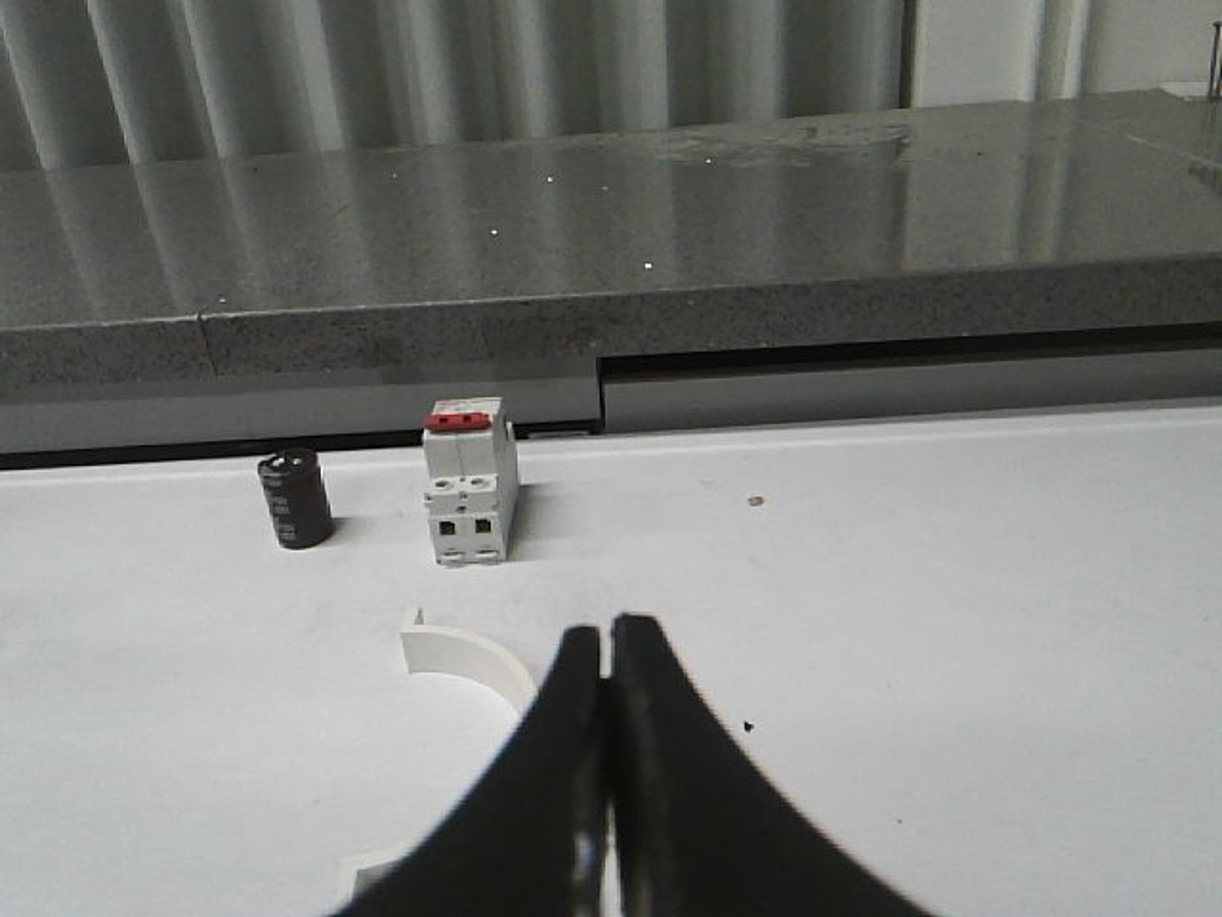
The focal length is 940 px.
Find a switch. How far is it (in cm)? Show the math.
Position in the image: (466, 490)
Opposite edges: (468, 398), (474, 562)
Span in pixels = √((474 − 468)² + (562 − 398)²) = 164 px
Physical span ≈ 8.4 cm
Distance = focal length × physical span ÷ span in pixels = 940 × 8.4 ÷ 164 = 48.1 cm
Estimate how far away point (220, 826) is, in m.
0.338
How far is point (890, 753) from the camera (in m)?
0.344
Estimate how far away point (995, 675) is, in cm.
37.7
